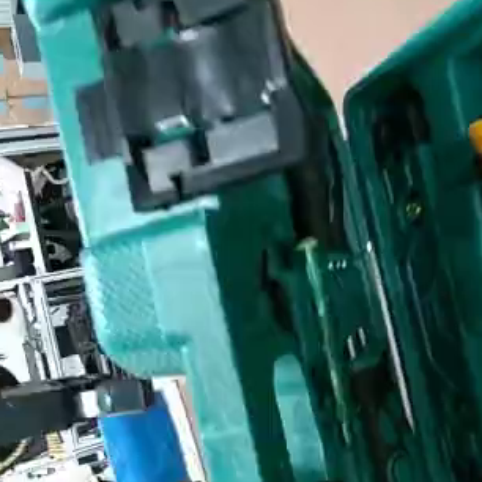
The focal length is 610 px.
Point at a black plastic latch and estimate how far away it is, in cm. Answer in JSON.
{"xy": [196, 103], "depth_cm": 11.9}
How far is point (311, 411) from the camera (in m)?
0.148
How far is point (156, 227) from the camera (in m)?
0.124
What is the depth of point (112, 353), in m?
0.132
